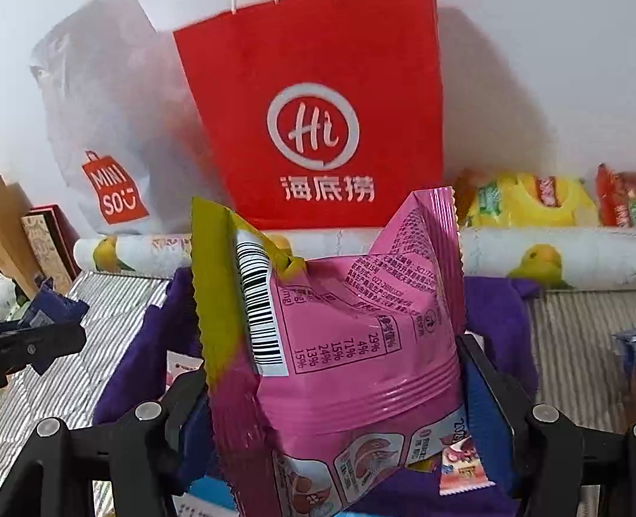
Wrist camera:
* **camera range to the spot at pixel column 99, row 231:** 45.3 cm
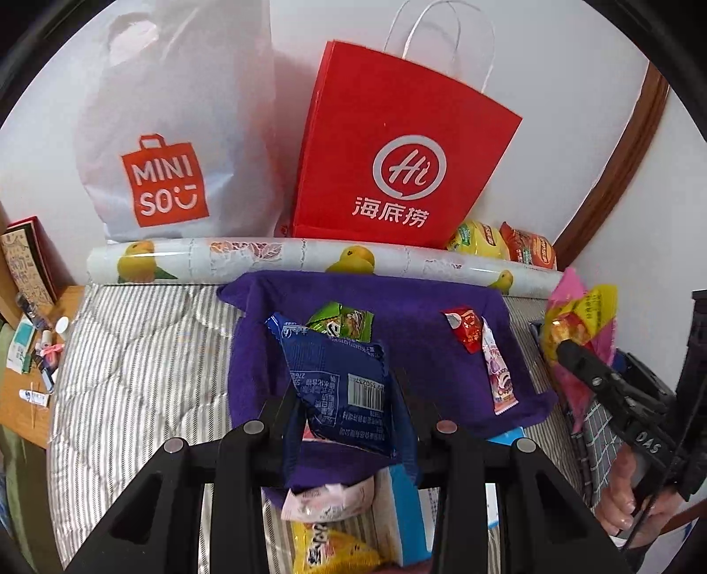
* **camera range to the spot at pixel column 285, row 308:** 28.9 cm
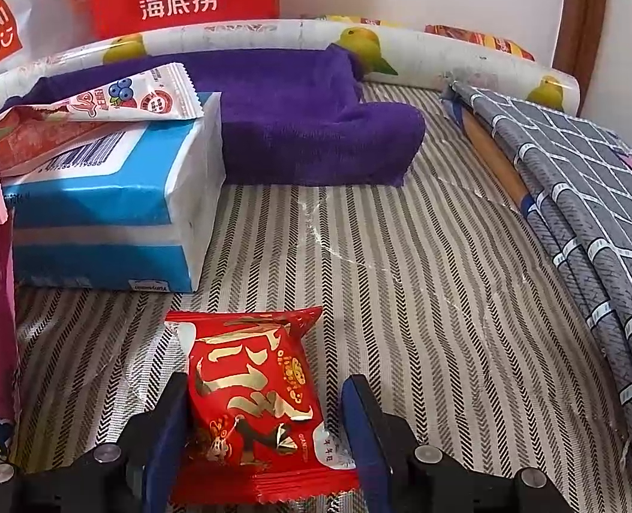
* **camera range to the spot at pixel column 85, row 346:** 13.2 cm
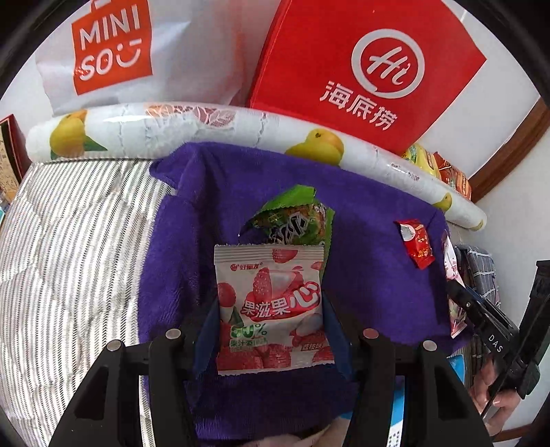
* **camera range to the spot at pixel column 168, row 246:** 11.4 cm
